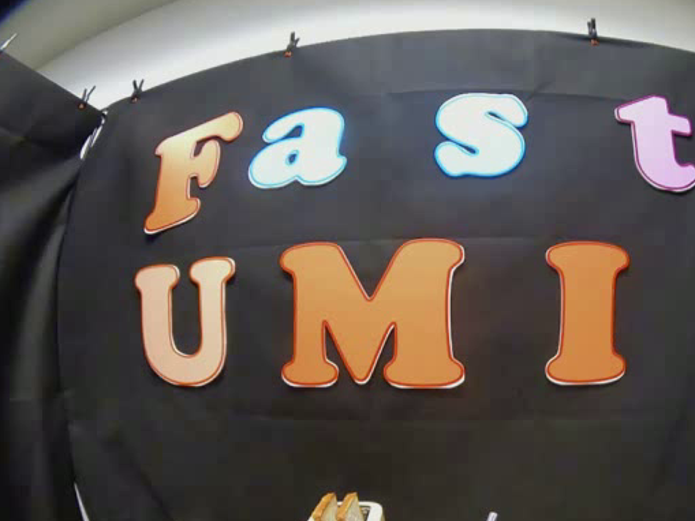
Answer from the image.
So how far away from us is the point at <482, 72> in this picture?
87.8 centimeters
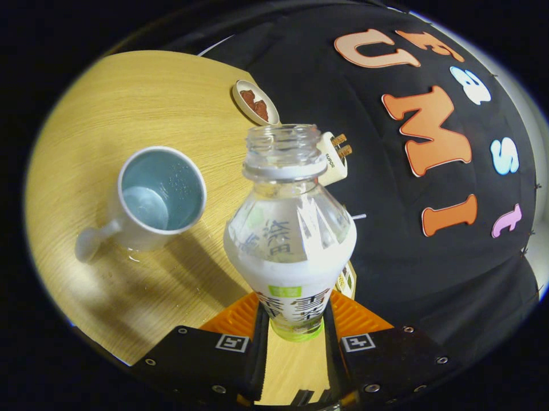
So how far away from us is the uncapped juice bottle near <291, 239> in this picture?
6.4 centimeters
